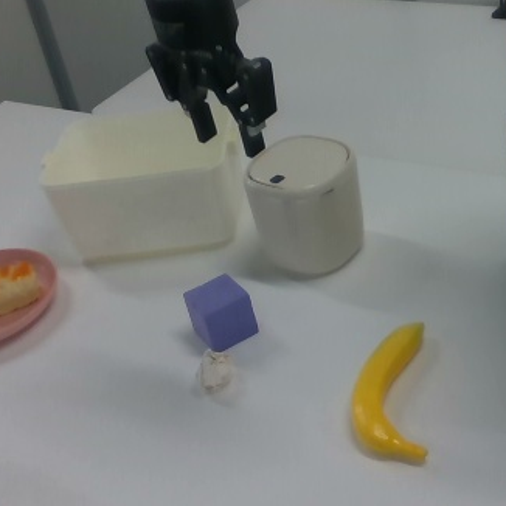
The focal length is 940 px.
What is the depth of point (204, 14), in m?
0.816
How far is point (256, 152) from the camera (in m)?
0.903
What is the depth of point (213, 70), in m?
0.859
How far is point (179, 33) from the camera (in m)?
0.822
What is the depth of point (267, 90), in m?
0.858
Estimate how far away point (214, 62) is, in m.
0.854
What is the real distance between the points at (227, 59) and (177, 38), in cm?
4.8
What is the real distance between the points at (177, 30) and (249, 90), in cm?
8.1
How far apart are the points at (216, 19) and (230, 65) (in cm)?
4.4
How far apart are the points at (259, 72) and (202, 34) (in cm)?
5.9
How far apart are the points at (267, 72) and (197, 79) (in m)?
0.078
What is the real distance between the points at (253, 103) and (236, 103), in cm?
2.6
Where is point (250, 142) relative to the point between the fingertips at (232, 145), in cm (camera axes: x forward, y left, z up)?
-3.4, -2.3, 0.1
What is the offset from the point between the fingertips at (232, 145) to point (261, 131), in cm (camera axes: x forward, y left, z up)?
-3.6, -3.4, 1.1
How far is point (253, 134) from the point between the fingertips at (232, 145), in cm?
5.2
